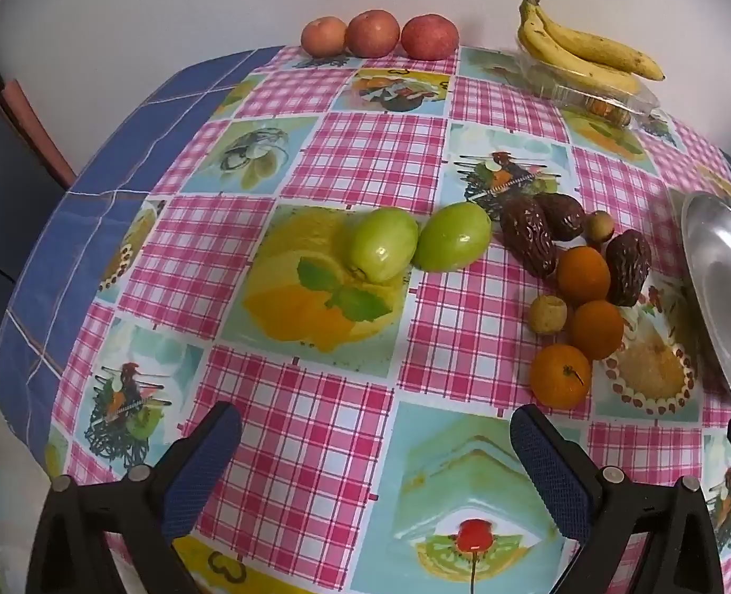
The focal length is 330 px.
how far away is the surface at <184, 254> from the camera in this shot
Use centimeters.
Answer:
approximately 24.0 cm
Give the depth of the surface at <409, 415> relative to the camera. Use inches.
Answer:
approximately 6.6 in
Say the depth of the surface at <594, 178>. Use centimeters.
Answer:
approximately 22.8 cm
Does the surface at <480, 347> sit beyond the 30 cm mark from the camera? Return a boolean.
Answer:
false
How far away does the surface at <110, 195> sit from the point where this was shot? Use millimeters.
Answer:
approximately 306 mm
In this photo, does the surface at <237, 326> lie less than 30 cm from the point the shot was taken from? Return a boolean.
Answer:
true
